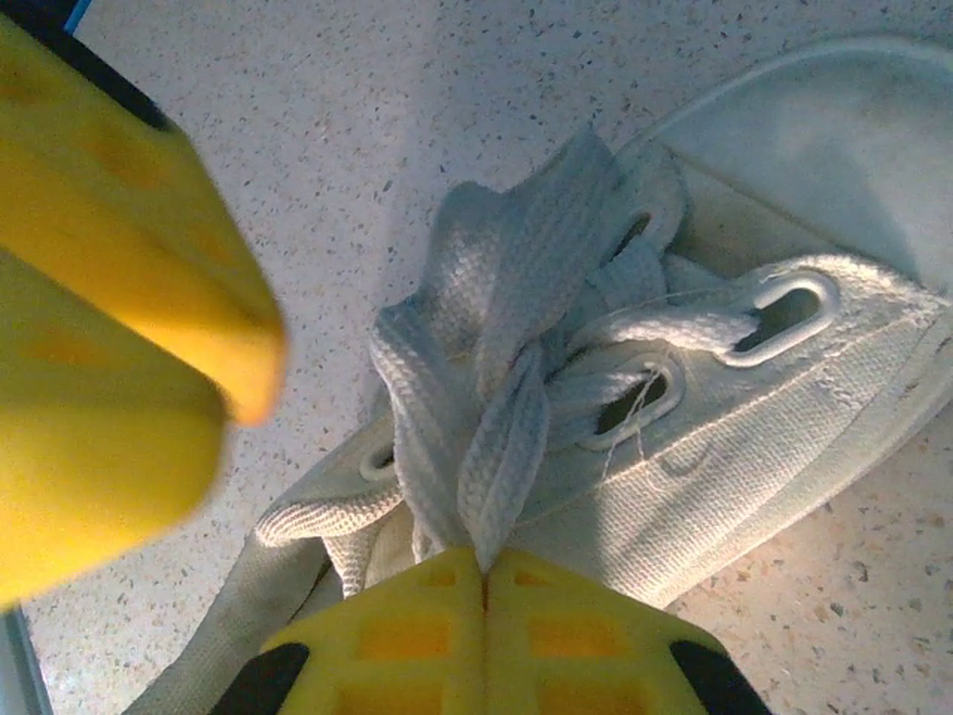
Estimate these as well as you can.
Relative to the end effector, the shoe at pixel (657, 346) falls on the right.
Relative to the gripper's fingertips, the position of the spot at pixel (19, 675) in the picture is lower.
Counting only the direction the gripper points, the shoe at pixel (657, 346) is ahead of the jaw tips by 3.2 centimeters.
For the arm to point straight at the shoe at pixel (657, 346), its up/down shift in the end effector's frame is 2.6 centimeters up.
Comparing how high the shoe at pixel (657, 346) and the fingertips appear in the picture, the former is higher.
